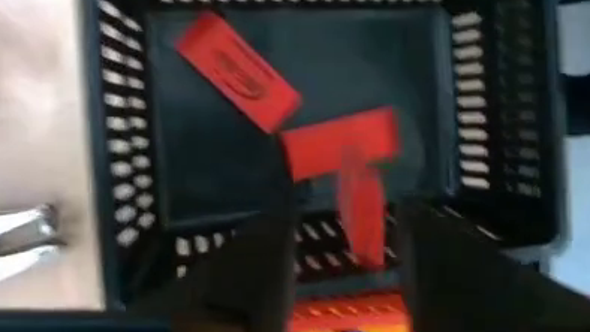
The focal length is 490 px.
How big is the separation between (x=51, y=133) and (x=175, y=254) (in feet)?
0.213

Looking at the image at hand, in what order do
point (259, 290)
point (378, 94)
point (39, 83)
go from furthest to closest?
point (378, 94) > point (39, 83) > point (259, 290)

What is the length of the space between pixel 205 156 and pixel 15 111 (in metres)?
0.071

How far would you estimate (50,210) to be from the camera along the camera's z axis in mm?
174

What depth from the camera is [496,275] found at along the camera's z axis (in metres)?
0.069

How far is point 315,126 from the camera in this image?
19.5 centimetres

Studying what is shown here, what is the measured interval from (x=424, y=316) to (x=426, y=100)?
0.478ft

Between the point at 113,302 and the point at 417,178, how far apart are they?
0.136m

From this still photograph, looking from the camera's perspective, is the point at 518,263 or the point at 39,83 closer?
the point at 518,263

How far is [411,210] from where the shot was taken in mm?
97

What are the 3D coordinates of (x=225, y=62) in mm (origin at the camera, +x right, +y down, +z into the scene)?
(-27, -41, 186)

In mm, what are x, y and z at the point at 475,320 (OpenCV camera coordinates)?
(24, 21, 67)

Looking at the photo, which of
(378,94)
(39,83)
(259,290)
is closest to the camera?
(259,290)

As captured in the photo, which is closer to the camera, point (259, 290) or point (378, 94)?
point (259, 290)

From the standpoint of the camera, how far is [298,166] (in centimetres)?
19.6

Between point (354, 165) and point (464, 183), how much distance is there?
52 millimetres

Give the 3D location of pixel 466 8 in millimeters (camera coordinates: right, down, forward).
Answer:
(72, -66, 199)

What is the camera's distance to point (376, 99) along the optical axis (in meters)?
0.209

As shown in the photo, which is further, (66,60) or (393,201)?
(393,201)

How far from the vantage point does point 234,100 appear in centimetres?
18.9

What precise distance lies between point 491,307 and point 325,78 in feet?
0.496

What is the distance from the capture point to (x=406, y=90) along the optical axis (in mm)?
213

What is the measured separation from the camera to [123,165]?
0.494 ft
